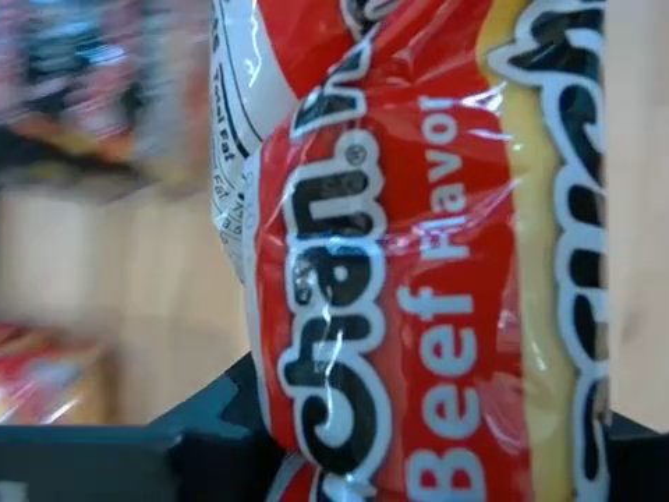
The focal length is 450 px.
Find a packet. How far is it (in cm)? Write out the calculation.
Location: (423, 188)
Opposite edges: (243, 253), (604, 249)
Span in the image = √((604 − 243)² + (253 − 249)²) = 361 px
Physical span ≈ 4.9 cm
Depth = focal length × physical span / span in the image = 450 × 4.9 / 361 = 6.1 cm
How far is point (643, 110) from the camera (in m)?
0.25
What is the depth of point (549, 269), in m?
0.05
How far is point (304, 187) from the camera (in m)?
0.06
